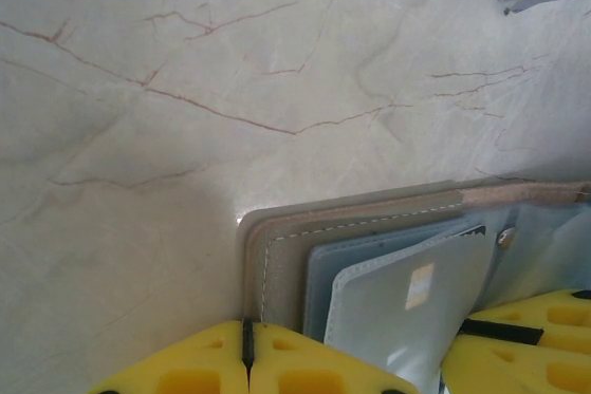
distance gripper fingertips→the card holder at <402, 303>, in mm? Roughly is fine. Number only. -> 39
